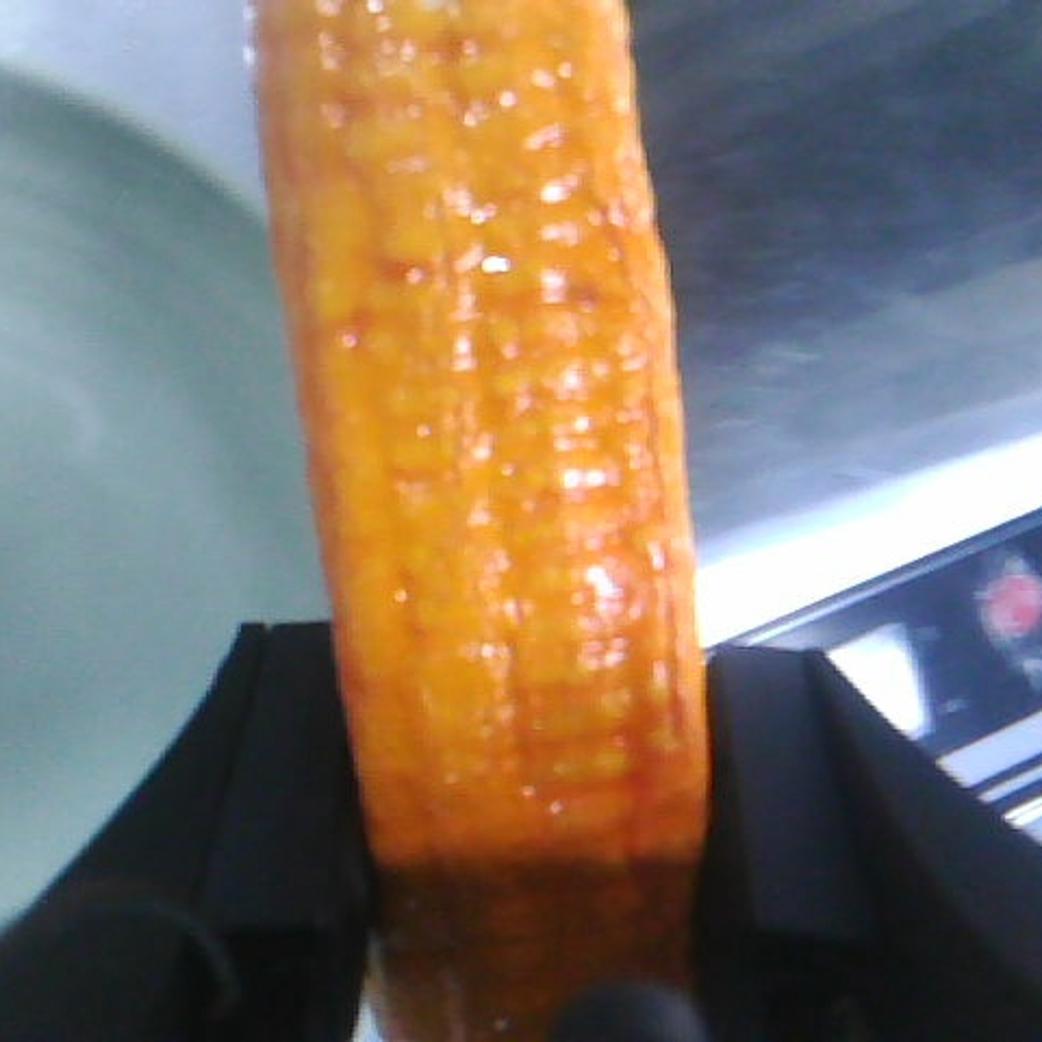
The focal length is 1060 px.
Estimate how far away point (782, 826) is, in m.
0.086
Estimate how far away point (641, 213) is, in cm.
8.6
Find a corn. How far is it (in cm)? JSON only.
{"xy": [472, 265], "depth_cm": 8.1}
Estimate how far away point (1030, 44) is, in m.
0.184
